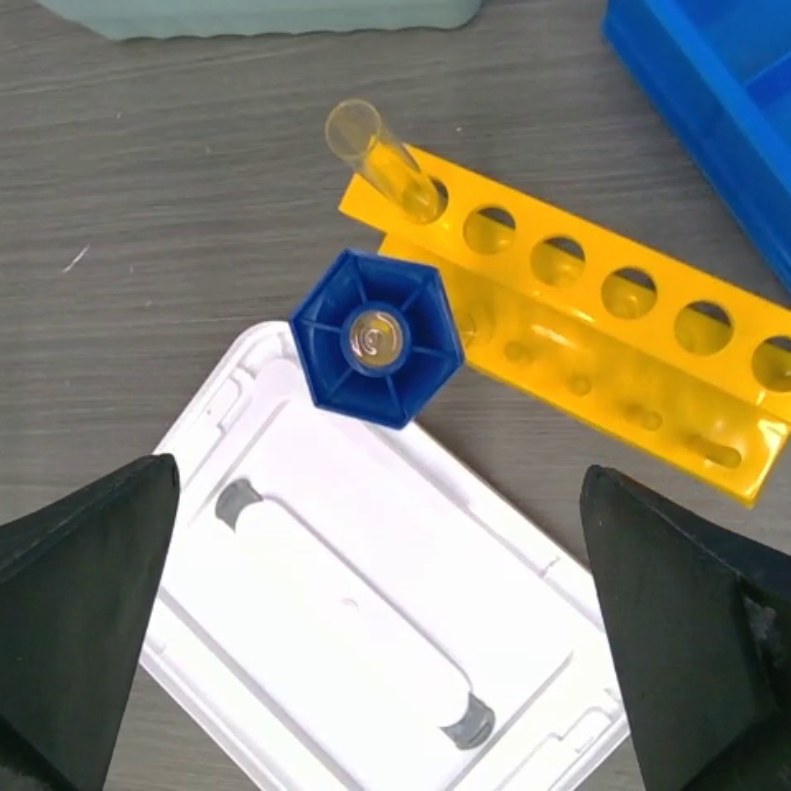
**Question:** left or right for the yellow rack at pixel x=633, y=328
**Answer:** Right.

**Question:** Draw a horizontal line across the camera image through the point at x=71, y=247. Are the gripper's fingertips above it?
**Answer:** No.

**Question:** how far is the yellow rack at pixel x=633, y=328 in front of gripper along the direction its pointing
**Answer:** ~0.122 m.

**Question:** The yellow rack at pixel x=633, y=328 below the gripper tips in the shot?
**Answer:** No.

